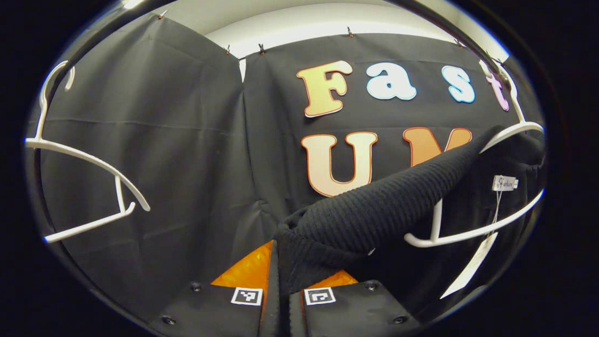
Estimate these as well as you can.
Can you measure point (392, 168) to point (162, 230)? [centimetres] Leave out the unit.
93.4
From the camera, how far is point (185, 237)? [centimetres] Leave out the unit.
49.6
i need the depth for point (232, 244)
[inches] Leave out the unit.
28.6
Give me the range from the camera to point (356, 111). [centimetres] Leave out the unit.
74.1
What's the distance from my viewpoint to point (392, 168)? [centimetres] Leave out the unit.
68.8
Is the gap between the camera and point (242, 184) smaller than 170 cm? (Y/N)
Y
